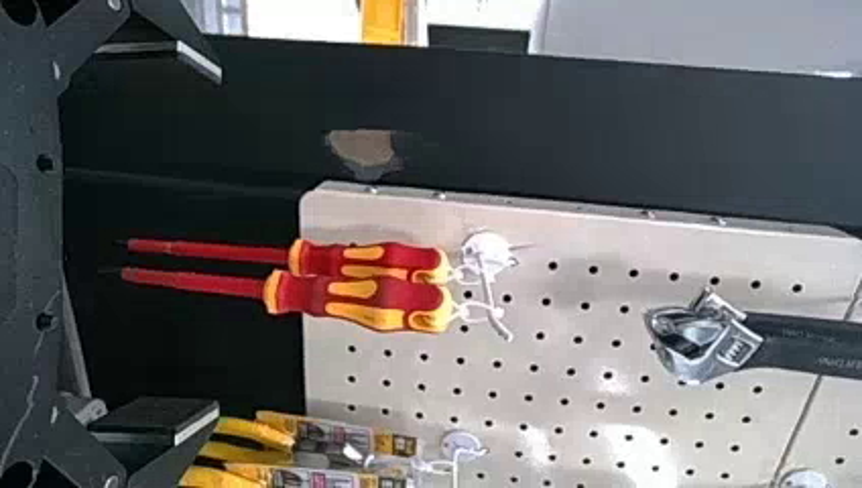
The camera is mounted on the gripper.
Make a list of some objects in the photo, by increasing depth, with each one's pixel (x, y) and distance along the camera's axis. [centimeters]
1. adjustable wrench: [710, 338], 22.8 cm
2. white pegboard hook: [484, 255], 31.2 cm
3. white pegboard: [828, 442], 35.0 cm
4. white pegboard: [580, 397], 35.1 cm
5. white pegboard hook: [458, 448], 37.2 cm

